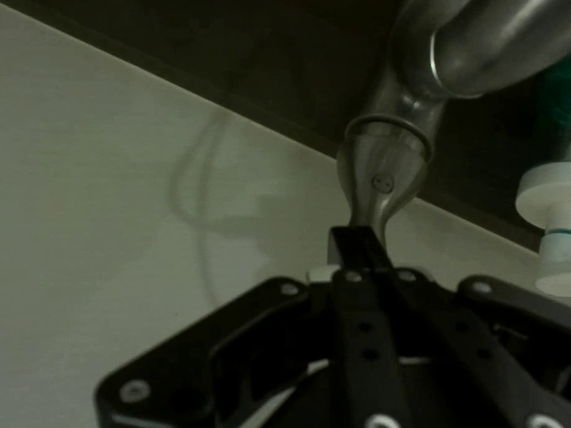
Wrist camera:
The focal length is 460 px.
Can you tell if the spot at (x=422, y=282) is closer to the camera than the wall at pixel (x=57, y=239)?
Yes
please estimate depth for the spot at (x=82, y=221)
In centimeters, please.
32.9
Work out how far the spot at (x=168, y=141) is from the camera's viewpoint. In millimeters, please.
351
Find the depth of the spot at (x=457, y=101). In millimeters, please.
360
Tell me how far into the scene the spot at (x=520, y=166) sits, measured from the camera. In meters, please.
0.349
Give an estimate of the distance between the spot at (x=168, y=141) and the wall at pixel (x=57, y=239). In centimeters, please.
10.8
